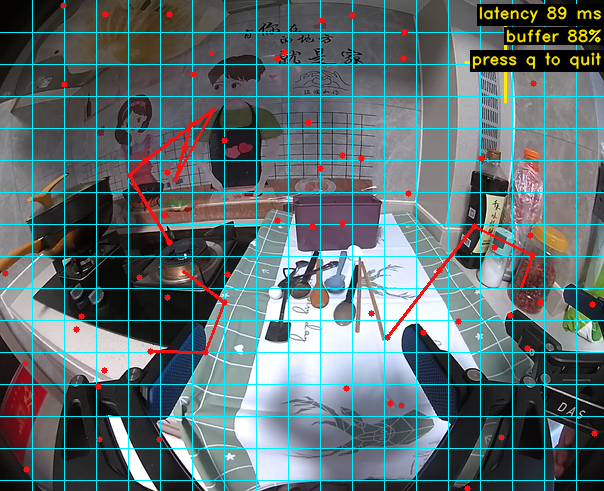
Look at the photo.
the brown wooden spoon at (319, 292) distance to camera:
37.9 centimetres
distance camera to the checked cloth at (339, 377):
24.7 centimetres
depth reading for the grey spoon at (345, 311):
34.6 centimetres
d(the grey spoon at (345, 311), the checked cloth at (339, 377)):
11.7 centimetres
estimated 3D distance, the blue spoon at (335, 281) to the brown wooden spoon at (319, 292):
4.7 centimetres
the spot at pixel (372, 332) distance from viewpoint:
30.8 centimetres
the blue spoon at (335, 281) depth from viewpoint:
41.2 centimetres
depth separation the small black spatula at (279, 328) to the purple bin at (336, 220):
16.0 centimetres
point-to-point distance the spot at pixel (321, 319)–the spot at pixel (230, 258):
26.1 centimetres
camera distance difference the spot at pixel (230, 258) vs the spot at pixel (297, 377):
24.3 centimetres
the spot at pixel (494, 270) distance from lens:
35.0 centimetres
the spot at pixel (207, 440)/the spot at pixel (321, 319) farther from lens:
the spot at pixel (321, 319)
